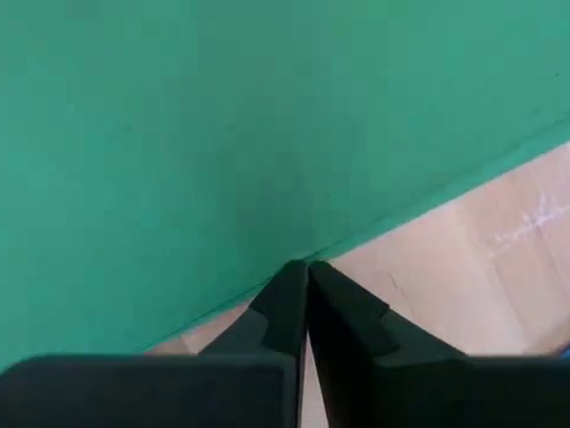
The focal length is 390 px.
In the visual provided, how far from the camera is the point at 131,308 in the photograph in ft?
0.349

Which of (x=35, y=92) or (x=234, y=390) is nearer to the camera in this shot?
(x=234, y=390)

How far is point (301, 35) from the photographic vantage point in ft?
0.365

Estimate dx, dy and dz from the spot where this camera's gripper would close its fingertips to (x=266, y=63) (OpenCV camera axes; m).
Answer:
(-0.012, -0.062, 0.001)

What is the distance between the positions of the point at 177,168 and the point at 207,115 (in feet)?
0.055

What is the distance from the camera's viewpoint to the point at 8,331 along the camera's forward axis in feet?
0.332

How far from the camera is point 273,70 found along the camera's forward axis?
0.110 meters

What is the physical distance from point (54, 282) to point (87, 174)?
31 mm

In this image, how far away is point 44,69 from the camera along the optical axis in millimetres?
102

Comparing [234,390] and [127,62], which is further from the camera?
[127,62]

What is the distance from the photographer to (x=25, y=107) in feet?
0.334

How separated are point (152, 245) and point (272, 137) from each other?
0.045 m

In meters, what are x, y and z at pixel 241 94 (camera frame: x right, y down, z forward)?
(-0.012, -0.034, 0.109)

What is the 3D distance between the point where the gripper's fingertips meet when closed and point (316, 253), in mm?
8

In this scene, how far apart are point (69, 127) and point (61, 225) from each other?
0.027m

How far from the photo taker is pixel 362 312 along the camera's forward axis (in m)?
0.074

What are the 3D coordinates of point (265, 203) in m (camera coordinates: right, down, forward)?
(-0.006, -0.003, 0.111)

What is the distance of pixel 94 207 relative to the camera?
4.12 inches

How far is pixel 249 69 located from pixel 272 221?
0.143ft

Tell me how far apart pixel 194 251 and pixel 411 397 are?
0.246 feet

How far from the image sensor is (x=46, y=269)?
10.3 centimetres

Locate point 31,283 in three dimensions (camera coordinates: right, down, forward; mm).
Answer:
(-69, 19, 102)

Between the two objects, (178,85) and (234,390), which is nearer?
(234,390)
